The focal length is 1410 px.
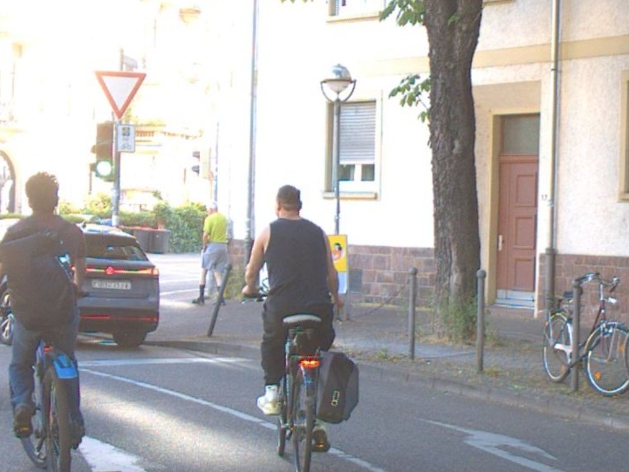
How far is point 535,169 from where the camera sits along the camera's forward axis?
22655mm

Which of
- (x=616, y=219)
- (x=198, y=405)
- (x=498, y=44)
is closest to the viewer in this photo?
(x=198, y=405)

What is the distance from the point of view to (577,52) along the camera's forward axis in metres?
20.9

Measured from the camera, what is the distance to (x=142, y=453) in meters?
9.79

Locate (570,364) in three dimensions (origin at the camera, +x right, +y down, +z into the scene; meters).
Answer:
(2.55, 1.22, 13.90)

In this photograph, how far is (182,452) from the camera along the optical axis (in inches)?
383

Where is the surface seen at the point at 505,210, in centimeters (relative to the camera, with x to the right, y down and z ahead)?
(316, -39, 2317)

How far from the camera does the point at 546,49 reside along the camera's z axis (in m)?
21.4

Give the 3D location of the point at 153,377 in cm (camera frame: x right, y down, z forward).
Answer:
(-164, 138, 1453)

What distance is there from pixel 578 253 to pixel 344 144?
5844 millimetres

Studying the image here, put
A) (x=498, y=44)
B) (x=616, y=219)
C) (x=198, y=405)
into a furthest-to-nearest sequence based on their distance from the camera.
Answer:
1. (x=498, y=44)
2. (x=616, y=219)
3. (x=198, y=405)

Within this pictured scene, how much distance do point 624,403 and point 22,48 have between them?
55.7 metres

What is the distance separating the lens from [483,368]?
1479 cm

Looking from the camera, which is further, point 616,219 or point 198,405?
point 616,219

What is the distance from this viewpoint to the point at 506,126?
76.3 feet

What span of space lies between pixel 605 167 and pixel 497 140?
9.94ft

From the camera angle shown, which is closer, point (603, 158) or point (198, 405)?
point (198, 405)

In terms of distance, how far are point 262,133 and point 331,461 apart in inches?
685

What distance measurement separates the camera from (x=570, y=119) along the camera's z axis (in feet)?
68.9

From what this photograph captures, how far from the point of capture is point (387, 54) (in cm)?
2419

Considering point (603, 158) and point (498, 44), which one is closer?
point (603, 158)

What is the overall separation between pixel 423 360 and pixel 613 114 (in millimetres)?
6192

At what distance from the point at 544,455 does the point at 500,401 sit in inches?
141
